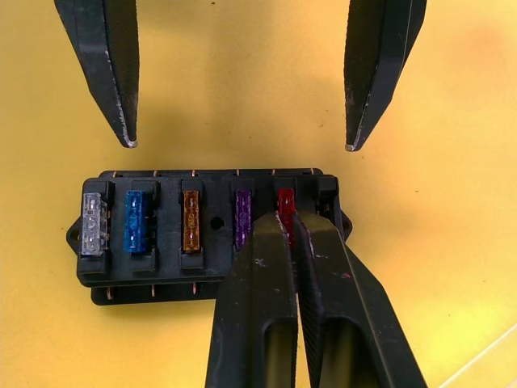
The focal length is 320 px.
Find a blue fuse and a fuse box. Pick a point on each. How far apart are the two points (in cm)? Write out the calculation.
Blue fuse: pixel (135, 229), depth ≈ 10.1 cm
Fuse box: pixel (157, 236), depth ≈ 10.7 cm
Gap across the image ≈ 0.6 cm
Depth gap = 10.7 − 10.1 = 0.6 cm
Total distance = √(gap across the image² + depth gap²) = √(0.6² + 0.6²) = 0.8 cm
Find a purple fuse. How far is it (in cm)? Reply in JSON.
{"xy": [243, 196], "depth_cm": 11.3}
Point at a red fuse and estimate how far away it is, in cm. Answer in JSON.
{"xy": [286, 194], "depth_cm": 11.3}
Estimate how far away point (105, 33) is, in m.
0.077
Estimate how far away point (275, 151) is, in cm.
13.9
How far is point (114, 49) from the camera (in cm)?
8.2
